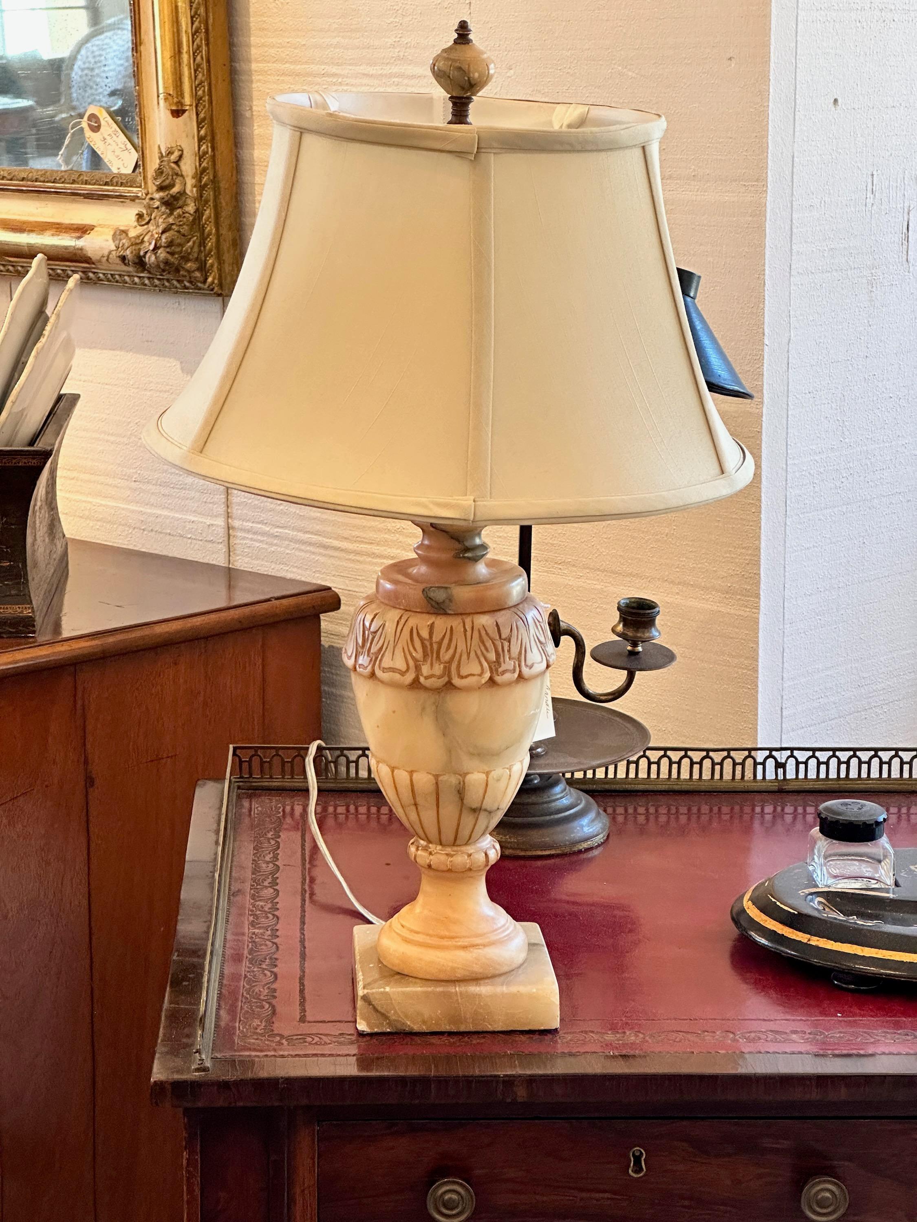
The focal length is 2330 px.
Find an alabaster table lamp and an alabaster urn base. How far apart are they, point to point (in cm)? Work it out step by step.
Alabaster table lamp: at (454, 430), depth ~ 145.8 cm
Alabaster urn base: at (450, 737), depth ~ 162.1 cm
Gap across the image ~ 20.1 cm
Depth gap = 162.1 - 145.8 = 16.3 cm
Total distance = sqrt(gap across the image**2 + depth gap**2) = sqrt(20.1**2 + 16.3**2) = 25.9 cm
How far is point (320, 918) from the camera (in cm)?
182.6
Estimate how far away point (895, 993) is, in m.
1.712
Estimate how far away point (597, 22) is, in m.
2.228
